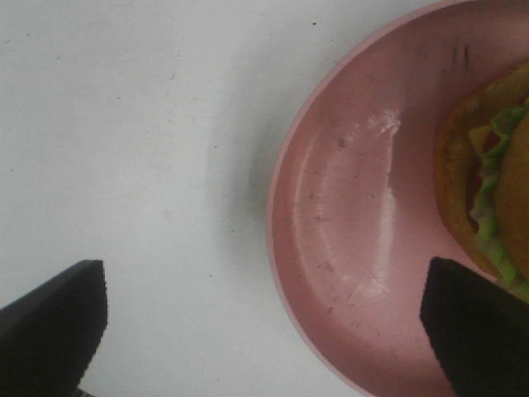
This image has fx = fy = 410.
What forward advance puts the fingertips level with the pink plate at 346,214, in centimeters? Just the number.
10.6

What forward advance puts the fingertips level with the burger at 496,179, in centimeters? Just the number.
4.8

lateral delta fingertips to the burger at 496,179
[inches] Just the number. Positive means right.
3.6

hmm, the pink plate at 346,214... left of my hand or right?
right

